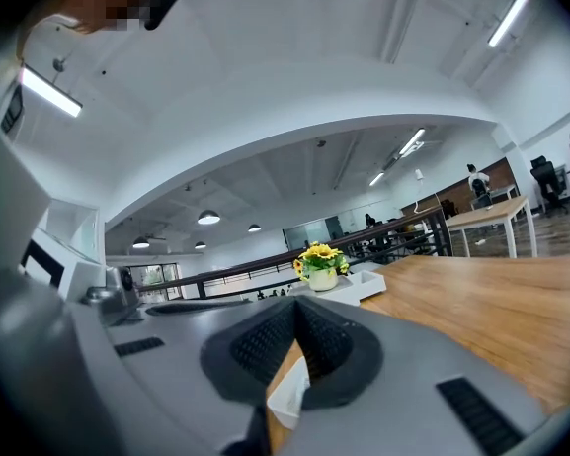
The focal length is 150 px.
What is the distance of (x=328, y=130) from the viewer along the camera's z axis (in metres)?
1.384

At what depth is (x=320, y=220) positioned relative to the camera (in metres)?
6.299

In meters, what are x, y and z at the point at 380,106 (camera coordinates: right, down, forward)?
(1.112, -1.433, 1.247)

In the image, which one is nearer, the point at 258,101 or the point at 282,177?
the point at 258,101

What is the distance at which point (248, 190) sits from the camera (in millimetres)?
5137

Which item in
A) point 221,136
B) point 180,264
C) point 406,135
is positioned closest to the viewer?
point 221,136

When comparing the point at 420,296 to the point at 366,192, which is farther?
the point at 366,192

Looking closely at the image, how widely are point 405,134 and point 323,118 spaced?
4161 millimetres

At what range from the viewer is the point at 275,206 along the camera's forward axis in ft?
21.469

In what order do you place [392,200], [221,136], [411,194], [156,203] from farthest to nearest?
1. [392,200]
2. [411,194]
3. [156,203]
4. [221,136]

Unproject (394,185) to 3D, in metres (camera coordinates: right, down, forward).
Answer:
(4.870, -1.877, 5.537)

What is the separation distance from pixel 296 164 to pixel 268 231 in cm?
309.0

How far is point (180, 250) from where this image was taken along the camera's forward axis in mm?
5725

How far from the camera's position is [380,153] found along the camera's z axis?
13.889 feet

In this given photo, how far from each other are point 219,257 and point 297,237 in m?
3.577

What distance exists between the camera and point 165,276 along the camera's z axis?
226.73 inches

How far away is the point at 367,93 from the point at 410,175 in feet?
16.632

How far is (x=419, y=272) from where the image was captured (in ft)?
1.678

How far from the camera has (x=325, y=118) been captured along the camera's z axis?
1305mm

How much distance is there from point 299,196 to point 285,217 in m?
1.105

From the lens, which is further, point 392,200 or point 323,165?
point 392,200

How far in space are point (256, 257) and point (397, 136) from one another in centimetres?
674.7

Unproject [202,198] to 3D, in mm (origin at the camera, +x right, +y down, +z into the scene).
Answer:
(-2843, -992, 4724)
